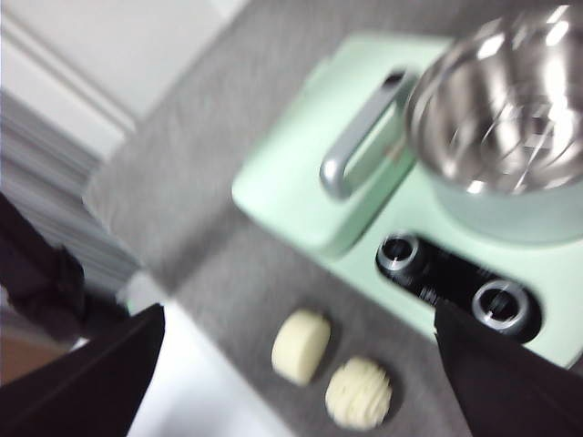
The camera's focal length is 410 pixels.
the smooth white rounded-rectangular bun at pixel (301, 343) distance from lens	38 cm
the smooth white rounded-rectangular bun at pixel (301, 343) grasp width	5 cm
